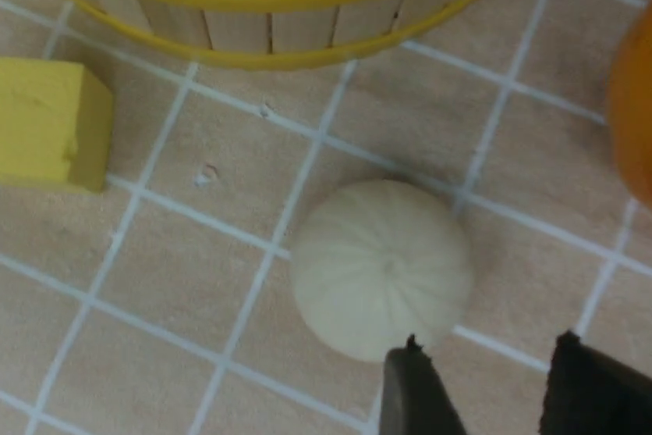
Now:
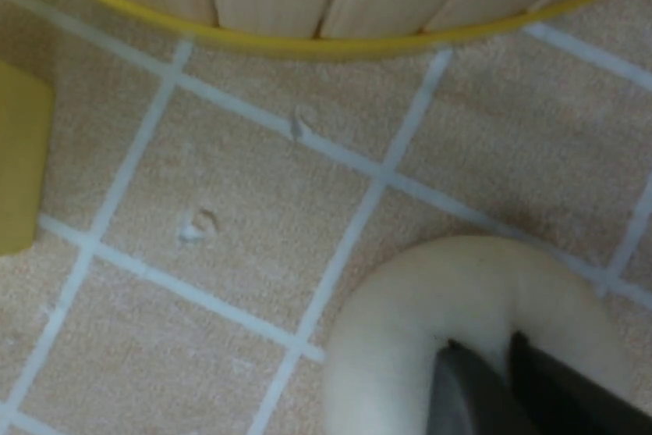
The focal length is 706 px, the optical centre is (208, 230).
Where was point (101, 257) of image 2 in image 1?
[145, 198]
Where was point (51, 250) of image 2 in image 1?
[114, 195]
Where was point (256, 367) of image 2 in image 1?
[245, 261]
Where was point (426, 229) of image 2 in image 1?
[347, 169]
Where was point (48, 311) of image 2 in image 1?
[113, 235]
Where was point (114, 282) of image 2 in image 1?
[154, 212]
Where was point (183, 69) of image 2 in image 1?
[193, 79]
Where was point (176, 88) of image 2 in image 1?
[189, 91]
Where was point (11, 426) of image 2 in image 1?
[91, 306]
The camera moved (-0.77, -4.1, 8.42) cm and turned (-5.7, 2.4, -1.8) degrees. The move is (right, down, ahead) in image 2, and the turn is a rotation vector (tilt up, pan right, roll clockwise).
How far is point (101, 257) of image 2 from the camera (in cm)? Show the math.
Match in image 1: (145, 198)
Lens distortion: small
Without the rotation = (145, 198) rotated by (5.7, -2.4, 1.8) degrees = (116, 124)
Disparity in y = 124 − 257 = -133 px
Pixels from centre = 124 − 230 = -106 px
Depth = (focal length × move down − pixels from centre × move ahead) ÷ disparity = (706 × (-4.1) − (-106) × 8.42) ÷ (-133) = (-2894.6 − (-892.52)) ÷ (-133) = -2002.08 ÷ (-133) = 15.1 cm
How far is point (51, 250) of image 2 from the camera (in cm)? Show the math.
Match in image 1: (114, 195)
Lens distortion: small
Without the rotation = (114, 195) rotated by (5.7, -2.4, 1.8) degrees = (85, 120)
Disparity in y = 120 − 250 = -130 px
Pixels from centre = 120 − 230 = -110 px
Depth = (focal length × move down − pixels from centre × move ahead) ÷ disparity = (706 × (-4.1) − (-110) × 8.42) ÷ (-130) = (-2894.6 − (-926.2)) ÷ (-130) = -1968.4 ÷ (-130) = 15.1 cm
